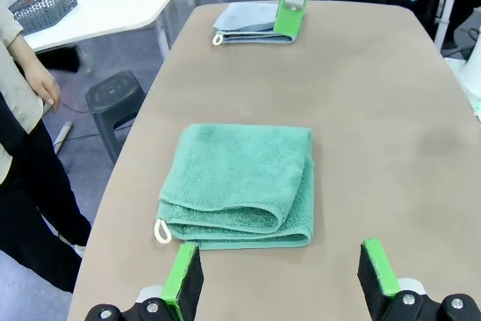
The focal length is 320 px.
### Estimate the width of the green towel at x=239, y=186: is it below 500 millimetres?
yes

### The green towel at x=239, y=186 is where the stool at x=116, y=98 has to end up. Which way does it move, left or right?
right

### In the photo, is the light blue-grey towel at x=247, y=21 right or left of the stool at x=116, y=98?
right

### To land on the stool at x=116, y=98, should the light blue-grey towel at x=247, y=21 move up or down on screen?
down

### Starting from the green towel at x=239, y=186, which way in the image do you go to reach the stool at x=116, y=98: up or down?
up

